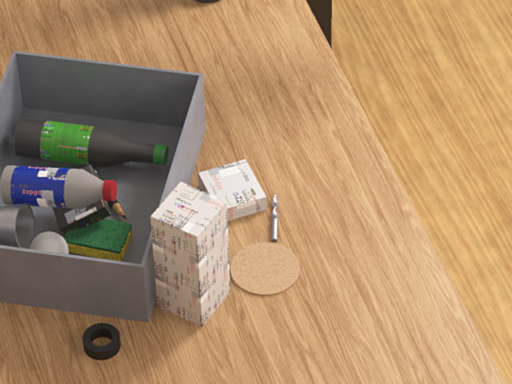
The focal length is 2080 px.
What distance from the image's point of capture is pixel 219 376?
9.591 feet

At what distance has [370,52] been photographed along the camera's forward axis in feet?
15.461

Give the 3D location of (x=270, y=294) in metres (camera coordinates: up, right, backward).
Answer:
(-0.148, 0.021, -3.022)

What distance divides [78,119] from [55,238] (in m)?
0.306

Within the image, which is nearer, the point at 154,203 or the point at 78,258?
the point at 78,258

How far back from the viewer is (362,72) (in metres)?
4.667

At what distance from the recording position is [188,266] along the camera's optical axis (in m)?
2.905

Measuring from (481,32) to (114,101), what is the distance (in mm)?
1687

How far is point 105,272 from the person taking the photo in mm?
2931

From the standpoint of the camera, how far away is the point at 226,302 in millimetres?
3018

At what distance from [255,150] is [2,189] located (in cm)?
42.5

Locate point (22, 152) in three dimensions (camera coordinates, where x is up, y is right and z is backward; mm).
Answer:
(61, -358, -3192)

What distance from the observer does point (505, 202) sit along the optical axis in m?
4.384

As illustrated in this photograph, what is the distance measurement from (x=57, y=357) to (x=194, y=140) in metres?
0.429

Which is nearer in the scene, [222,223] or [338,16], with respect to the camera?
[222,223]

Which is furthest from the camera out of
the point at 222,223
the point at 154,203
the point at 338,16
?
the point at 338,16

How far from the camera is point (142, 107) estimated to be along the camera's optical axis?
3.248 meters
